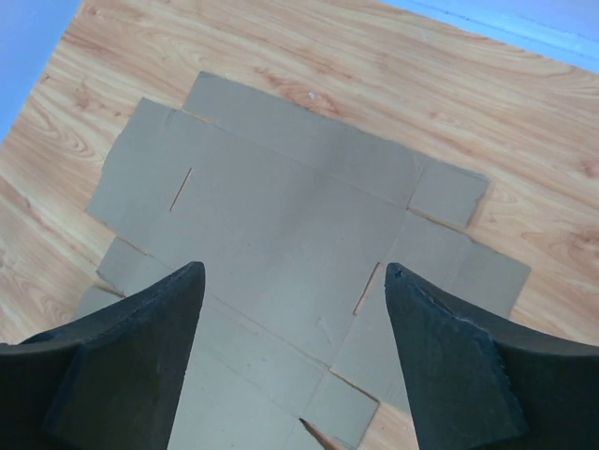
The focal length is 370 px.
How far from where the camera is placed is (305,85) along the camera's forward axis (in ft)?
1.41

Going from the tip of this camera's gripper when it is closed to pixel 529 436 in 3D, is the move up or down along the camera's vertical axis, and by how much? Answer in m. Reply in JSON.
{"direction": "down", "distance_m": 0.018}

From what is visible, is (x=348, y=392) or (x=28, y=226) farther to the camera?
(x=28, y=226)

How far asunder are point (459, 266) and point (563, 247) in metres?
0.09

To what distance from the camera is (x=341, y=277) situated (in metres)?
0.38

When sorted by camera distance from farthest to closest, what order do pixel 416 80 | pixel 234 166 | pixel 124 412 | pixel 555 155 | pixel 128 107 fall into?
1. pixel 128 107
2. pixel 234 166
3. pixel 416 80
4. pixel 555 155
5. pixel 124 412

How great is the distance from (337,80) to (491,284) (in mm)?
273

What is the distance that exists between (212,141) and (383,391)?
34.2 centimetres

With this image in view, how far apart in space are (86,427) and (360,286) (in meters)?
0.33

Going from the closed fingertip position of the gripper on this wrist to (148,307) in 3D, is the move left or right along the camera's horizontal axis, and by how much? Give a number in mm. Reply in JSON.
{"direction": "left", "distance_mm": 33}

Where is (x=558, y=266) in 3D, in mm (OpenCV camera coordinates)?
(240, 40, 331)

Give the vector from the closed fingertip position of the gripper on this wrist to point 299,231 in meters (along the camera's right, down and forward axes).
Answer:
(0.009, -0.010, 0.256)

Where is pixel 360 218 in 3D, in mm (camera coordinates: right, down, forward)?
(68, -4, 388)

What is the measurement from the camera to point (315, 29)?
43.6 centimetres

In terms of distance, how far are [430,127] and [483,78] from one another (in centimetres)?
7.3

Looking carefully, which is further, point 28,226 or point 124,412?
point 28,226

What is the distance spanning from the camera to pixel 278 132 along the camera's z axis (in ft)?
1.41

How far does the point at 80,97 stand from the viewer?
52.9 cm

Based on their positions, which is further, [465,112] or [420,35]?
[420,35]

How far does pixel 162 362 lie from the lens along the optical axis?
0.10 meters

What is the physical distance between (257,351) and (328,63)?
33.7cm

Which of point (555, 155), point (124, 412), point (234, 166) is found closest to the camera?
point (124, 412)

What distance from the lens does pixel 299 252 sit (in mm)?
401

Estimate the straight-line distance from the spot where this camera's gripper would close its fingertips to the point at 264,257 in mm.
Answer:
265

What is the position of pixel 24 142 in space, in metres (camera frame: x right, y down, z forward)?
(-0.414, -0.123, 0.547)

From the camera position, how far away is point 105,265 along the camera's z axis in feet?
1.55

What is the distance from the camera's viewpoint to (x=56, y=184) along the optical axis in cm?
51.6
